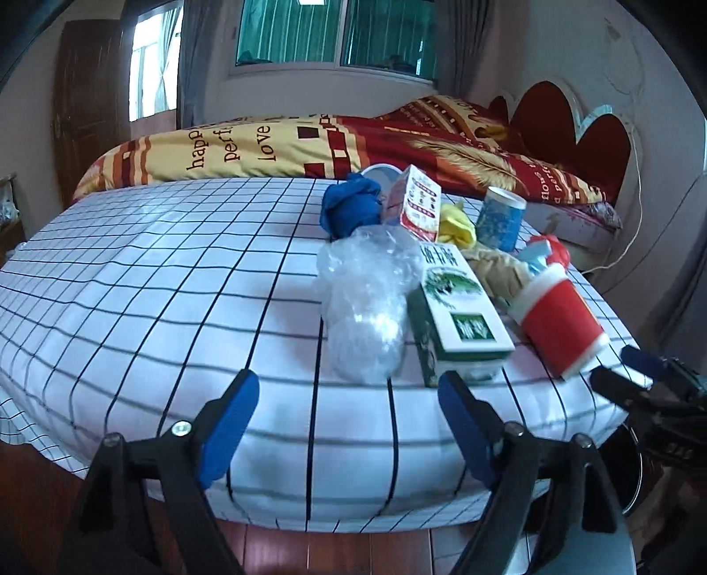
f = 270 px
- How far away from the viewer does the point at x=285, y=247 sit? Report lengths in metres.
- 0.288 m.
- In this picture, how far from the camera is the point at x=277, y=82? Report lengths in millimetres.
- 1442 mm.
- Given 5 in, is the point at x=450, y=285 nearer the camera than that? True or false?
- False.
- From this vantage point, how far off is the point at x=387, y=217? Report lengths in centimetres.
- 27.0 cm.
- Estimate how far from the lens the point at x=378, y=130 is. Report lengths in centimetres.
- 59.4 cm.
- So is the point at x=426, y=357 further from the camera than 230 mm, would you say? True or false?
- False.
